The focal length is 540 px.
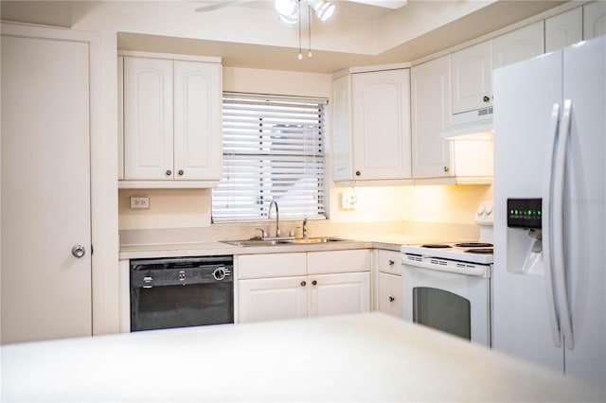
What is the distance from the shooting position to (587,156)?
6.69 ft

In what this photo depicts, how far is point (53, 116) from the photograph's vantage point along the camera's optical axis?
9.91ft

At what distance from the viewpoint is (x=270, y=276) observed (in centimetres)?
340

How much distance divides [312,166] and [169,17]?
1.57 meters

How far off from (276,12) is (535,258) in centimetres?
214

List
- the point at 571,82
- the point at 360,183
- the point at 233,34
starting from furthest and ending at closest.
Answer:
1. the point at 360,183
2. the point at 233,34
3. the point at 571,82

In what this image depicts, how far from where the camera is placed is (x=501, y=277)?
7.96 feet

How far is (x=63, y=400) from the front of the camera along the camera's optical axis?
735 mm

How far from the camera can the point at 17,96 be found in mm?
2961

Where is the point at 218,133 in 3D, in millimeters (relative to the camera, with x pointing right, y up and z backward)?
(-564, 451, -3598)

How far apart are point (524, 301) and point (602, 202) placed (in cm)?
55

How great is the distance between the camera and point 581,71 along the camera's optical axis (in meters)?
2.05

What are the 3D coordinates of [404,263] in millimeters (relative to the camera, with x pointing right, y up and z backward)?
(611, -372, -3242)

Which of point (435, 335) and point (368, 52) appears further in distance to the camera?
point (368, 52)

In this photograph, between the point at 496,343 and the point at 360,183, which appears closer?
the point at 496,343

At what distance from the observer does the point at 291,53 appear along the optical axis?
3.62 m

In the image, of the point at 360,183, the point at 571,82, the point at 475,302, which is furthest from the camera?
the point at 360,183

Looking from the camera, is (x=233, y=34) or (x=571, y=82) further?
(x=233, y=34)

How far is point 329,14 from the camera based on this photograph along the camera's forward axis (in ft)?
8.07

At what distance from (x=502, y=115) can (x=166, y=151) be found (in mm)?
2075

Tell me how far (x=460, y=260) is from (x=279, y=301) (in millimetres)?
1185

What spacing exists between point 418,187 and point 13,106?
9.56ft

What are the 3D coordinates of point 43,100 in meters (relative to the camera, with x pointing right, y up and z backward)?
(-1.44, 0.56, -3.00)
